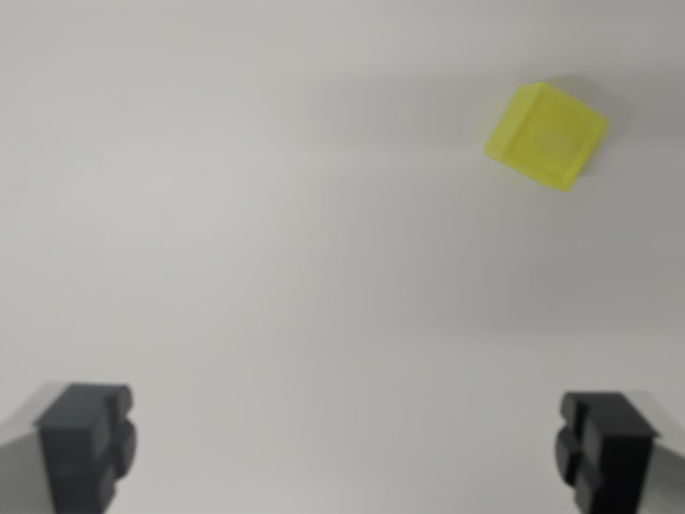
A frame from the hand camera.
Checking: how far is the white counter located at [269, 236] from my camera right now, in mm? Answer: 434 millimeters
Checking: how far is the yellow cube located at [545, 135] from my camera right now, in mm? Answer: 361 millimeters
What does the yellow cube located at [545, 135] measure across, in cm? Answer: 6.4 centimeters
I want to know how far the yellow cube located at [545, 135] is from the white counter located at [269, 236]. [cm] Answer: 21.7 centimeters
